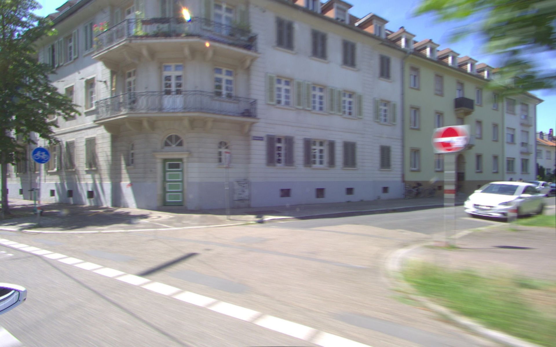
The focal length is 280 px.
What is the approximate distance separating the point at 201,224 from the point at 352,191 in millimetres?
11638

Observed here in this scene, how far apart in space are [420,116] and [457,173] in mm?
8229

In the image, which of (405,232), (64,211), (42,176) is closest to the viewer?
(405,232)

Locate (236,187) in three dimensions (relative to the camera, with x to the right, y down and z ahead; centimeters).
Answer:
(-216, 42, 1475)

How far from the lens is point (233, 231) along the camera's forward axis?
9265 mm

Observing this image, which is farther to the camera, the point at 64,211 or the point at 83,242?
the point at 64,211

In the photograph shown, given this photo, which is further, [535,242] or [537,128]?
[537,128]

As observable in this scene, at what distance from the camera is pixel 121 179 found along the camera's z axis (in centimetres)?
1539

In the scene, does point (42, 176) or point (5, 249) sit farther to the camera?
point (42, 176)

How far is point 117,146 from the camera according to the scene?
51.3 feet

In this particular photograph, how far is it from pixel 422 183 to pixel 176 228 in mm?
20664

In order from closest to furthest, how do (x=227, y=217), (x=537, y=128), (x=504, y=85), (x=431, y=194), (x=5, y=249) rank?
1. (x=504, y=85)
2. (x=5, y=249)
3. (x=227, y=217)
4. (x=431, y=194)
5. (x=537, y=128)

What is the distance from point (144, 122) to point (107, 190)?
473 cm

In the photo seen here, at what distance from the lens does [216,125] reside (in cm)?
1458

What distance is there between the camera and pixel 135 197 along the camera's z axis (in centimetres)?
1469

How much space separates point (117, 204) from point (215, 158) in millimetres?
6158

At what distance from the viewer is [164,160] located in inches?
568

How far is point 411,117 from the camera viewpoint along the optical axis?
23661mm

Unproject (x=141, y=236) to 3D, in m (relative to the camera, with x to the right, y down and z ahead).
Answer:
(-4.15, 1.67, 8.59)

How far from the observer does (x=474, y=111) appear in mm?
26638

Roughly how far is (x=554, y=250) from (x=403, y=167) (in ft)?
54.1

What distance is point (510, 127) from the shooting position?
32084mm

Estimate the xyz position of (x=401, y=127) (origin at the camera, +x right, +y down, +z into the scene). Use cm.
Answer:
(963, -388, 2227)
